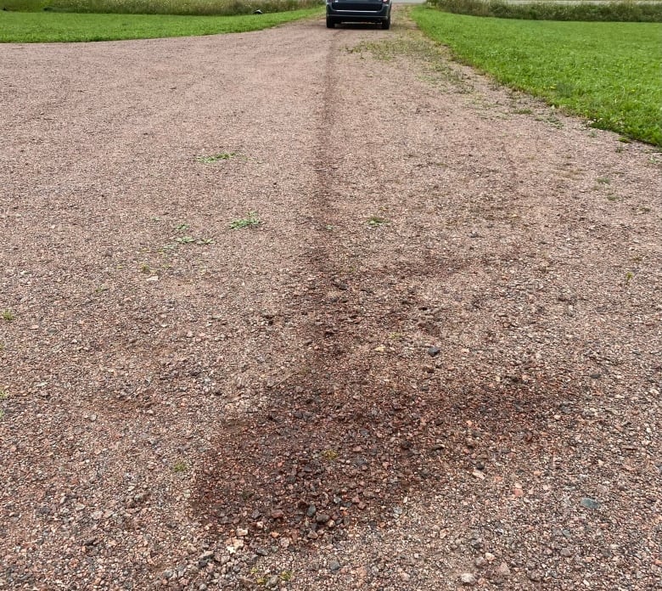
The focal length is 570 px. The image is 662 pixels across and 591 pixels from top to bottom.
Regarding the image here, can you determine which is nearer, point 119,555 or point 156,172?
point 119,555

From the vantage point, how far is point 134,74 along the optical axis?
11930 mm

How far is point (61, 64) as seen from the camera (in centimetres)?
1298

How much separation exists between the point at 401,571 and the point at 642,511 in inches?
41.9

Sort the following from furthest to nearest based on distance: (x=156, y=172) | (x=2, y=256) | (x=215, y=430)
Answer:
(x=156, y=172)
(x=2, y=256)
(x=215, y=430)

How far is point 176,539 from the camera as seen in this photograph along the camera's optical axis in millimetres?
2244

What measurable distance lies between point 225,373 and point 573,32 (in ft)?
106

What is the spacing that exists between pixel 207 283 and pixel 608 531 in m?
2.88

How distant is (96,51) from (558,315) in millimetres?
15546

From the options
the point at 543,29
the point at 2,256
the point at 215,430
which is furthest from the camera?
the point at 543,29

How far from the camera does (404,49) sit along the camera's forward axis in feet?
54.4

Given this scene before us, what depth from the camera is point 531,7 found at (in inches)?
1625

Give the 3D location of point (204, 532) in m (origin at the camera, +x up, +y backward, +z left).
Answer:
(-0.96, -2.28, 0.51)

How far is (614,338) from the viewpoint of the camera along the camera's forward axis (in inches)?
136

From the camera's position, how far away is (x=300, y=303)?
3824 mm

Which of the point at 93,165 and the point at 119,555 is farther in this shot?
the point at 93,165

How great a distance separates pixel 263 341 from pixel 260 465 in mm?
977

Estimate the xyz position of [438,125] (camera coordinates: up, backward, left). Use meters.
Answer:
(2.50, -8.29, -1.57)

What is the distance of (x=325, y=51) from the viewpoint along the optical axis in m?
15.9

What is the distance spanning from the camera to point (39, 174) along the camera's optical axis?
20.4 feet

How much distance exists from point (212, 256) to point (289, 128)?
13.6ft

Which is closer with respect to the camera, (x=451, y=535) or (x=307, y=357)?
(x=451, y=535)

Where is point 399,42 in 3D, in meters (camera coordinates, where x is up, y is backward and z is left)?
(8.27, -18.45, -2.23)
